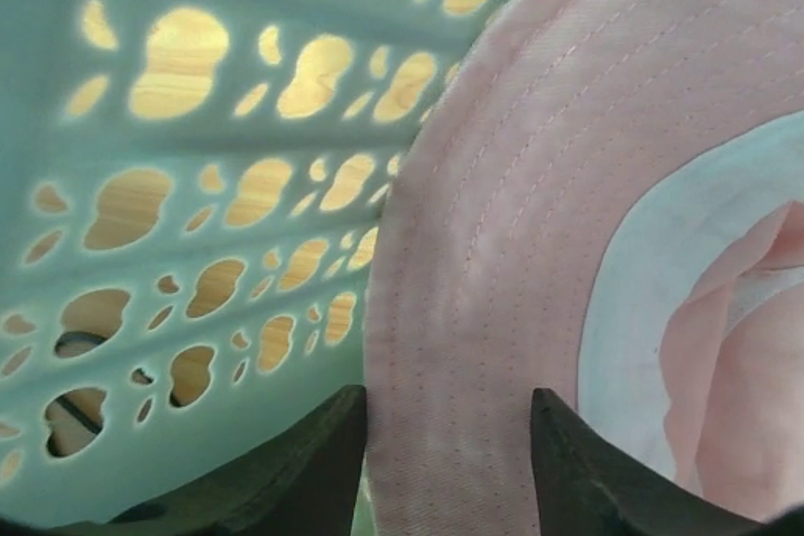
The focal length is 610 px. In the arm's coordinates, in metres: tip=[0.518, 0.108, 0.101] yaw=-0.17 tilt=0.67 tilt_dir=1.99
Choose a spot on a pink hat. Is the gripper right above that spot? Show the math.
Pink hat: pixel (681, 209)
Spot straight below the gripper: (447, 403)
Gap right in the image ≈ 0.048 m
Gap up in the image ≈ 0.047 m
Image right, in the arm's axes = (cos(yaw), sin(yaw)) = (cos(-0.17), sin(-0.17)) = (0.986, -0.169)
Image up, in the arm's axes = (-sin(yaw), cos(yaw)) = (0.169, 0.986)
Move = gap right · image right + gap up · image up = 0.048 · (0.986, -0.169) + 0.047 · (0.169, 0.986) = (0.055, 0.038) m
Target = tip + move = (0.518, 0.108) + (0.055, 0.038) = (0.573, 0.146) m
Distance to move = √(0.055² + 0.038²) = 0.067 m
Lined up (within 0.02 m)? 0.067 ≥ 0.02, so no
